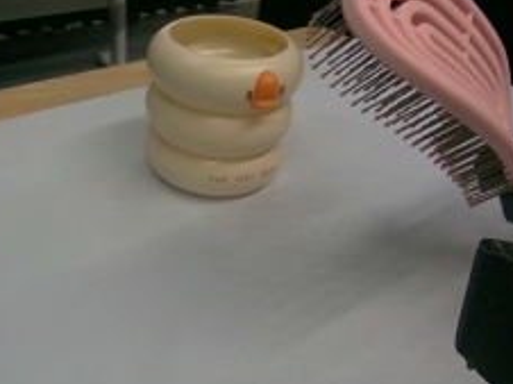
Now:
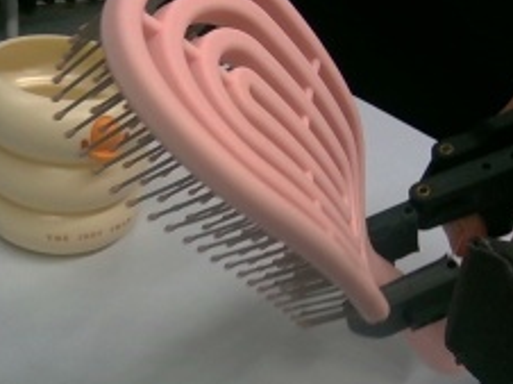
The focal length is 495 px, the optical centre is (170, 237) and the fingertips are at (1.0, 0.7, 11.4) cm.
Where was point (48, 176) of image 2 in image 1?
[215, 125]
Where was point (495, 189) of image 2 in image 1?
out of view
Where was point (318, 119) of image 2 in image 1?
[474, 53]
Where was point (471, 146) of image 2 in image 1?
out of view
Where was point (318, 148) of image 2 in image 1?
[476, 72]
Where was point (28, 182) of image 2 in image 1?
[198, 132]
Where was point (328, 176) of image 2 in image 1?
[485, 90]
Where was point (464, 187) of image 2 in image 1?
out of view
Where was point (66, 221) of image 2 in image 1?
[226, 165]
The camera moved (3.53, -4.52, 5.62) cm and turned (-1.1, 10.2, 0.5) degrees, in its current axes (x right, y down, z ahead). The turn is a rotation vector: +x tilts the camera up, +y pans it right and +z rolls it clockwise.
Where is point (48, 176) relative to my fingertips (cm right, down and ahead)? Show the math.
Match in image 1: (215, 125)
Lens distortion: small
Without the rotation = (215, 125) rotated by (1.1, -10.2, -0.5) degrees = (126, 115)
Disparity in x = 126 - 48 = 78 px
Pixels from centre = 126 - 170 = -44 px
Depth = (focal length * move right - pixels from centre * move ahead) / disparity = (495 * 3.53 - (-44) * 5.62) / 78 = (1747.35 - (-247.28)) / 78 = 1994.63 / 78 = 25.6 cm
Right of the camera = (x - centre x) * depth / focal length = (48 - 170) * 25.6 / 495 = -6.3 cm
Down from the camera = (y - centre y) * depth / focal length = (176 - 237) * 25.6 / 495 = -3.2 cm
Offset = (right, down, depth) - fingertips = (-6.3, -3.2, 25.6) - (1.0, 0.7, 11.4) = (-7.3, -3.9, 14.2) cm
Would closing now pinch that exact spot? no
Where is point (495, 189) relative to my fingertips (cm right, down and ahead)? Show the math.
Match in image 1: out of view, so can't triangulate
Depth by eye ~ 18.4 cm
Right of the camera = (x - centre x) * depth / focal length = (495 - 170) * 18.4 / 495 = 12.1 cm
Down from the camera = (y - centre y) * depth / focal length = (189 - 237) * 18.4 / 495 = -1.8 cm
Offset = (right, down, depth) - fingertips = (12.1, -1.8, 18.4) - (1.0, 0.7, 11.4) = (11.1, -2.5, 7.0) cm
Would closing now pinch that exact spot? no
